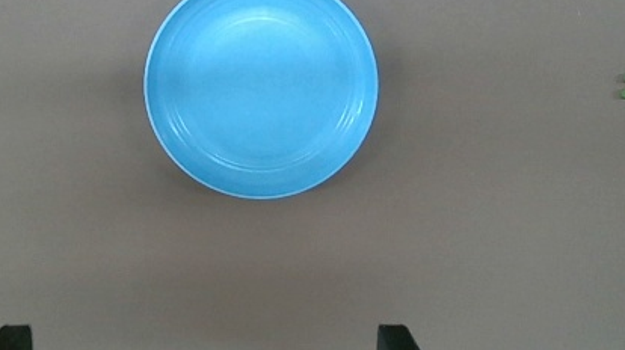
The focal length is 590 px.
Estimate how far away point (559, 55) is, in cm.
50.9
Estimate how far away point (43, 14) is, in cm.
50.2
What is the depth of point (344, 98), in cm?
50.9
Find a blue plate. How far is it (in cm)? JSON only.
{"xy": [261, 86], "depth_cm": 51.1}
